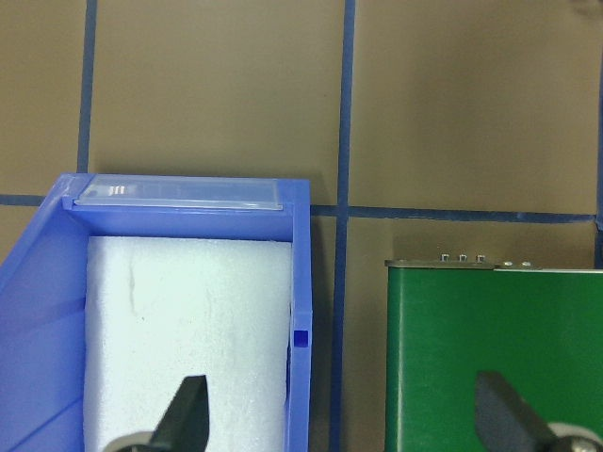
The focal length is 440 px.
- real distance the point at x=194, y=109 to the point at x=154, y=169: 66 millimeters
- camera depth of the point at x=355, y=185: 406 millimeters
- the point at x=495, y=276 camera range: 339 millimeters
- the point at x=194, y=109 distance from viewpoint: 403 millimeters
- more distant of the point at x=122, y=415 / the point at x=201, y=383: the point at x=122, y=415
